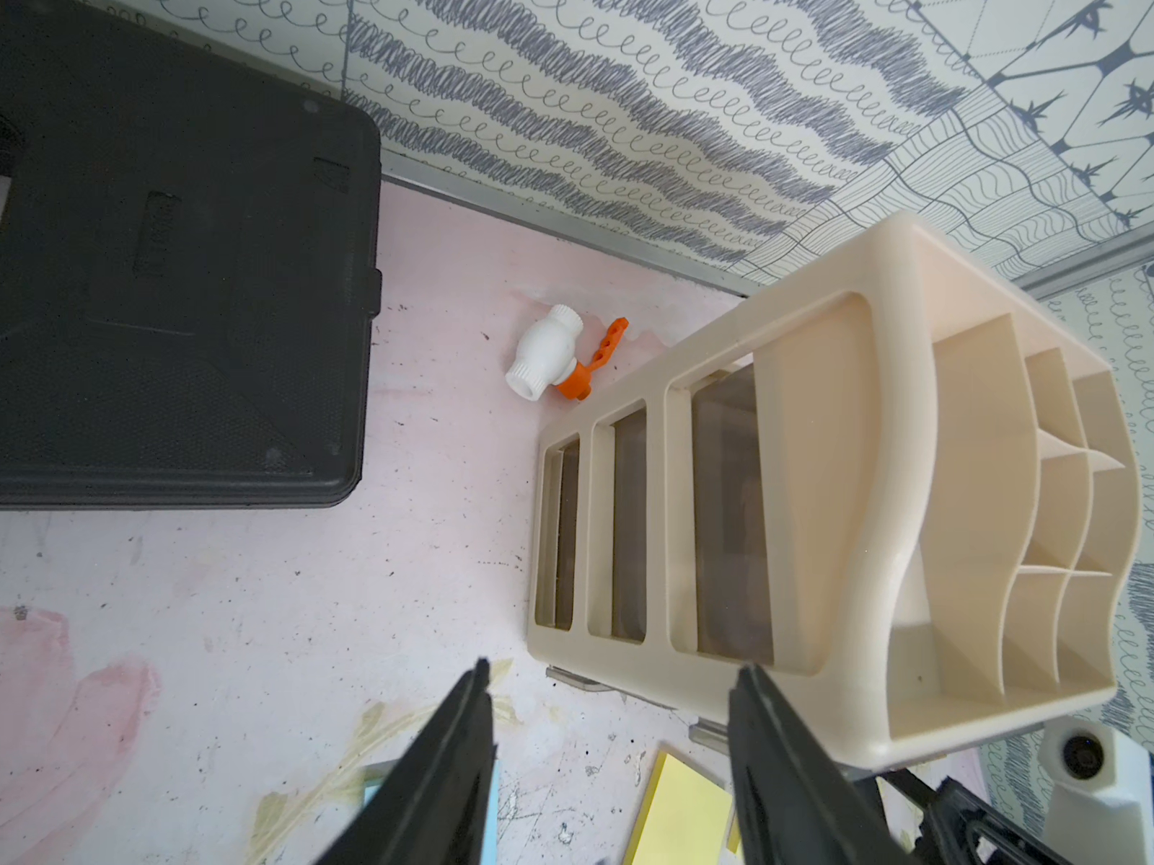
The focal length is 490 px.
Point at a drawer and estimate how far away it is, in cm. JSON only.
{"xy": [829, 463], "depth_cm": 16.5}
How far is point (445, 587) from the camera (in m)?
0.323
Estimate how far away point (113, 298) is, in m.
0.218
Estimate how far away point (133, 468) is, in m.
0.209
